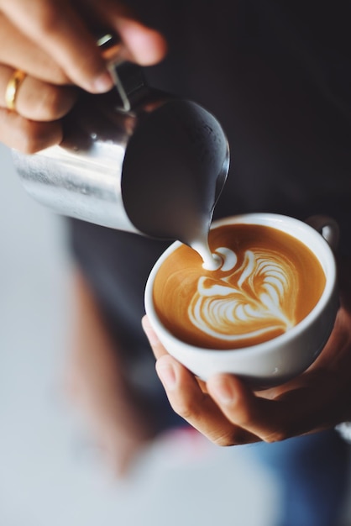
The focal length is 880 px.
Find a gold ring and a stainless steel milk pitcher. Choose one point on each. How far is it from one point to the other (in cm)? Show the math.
Gold ring: pixel (13, 88), depth ≈ 41.1 cm
Stainless steel milk pitcher: pixel (133, 161), depth ≈ 44.3 cm
Difference in the image plane ≈ 6.2 cm
Depth difference = 44.3 - 41.1 = 3.2 cm
Total distance = √(difference in the image plane² + depth difference²) = √(6.2² + 3.2²) = 7.0 cm
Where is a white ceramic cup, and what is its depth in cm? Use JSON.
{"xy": [282, 346], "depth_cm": 44.7}
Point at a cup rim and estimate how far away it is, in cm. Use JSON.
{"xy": [279, 339], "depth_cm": 44.8}
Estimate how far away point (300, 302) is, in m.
0.481
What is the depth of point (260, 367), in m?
0.453
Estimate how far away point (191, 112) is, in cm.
44.9
